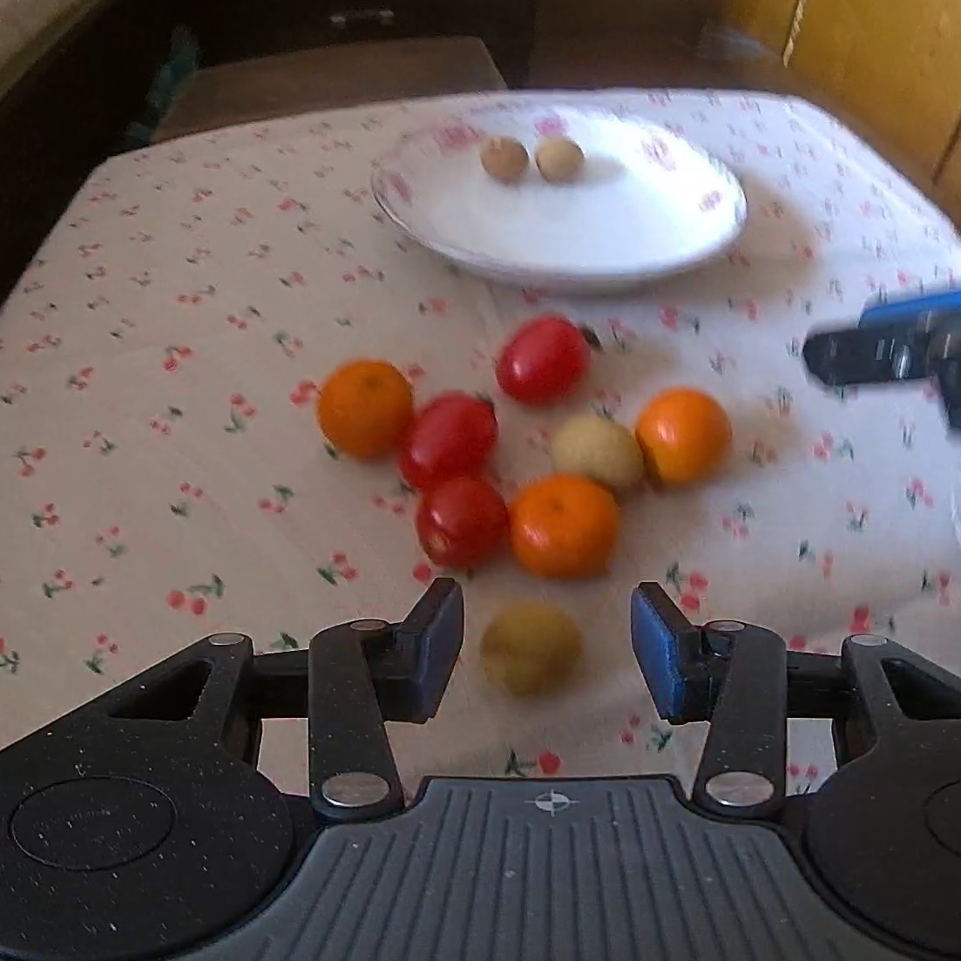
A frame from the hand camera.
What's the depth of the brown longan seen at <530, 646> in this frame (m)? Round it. 0.17
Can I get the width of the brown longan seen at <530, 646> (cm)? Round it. 3
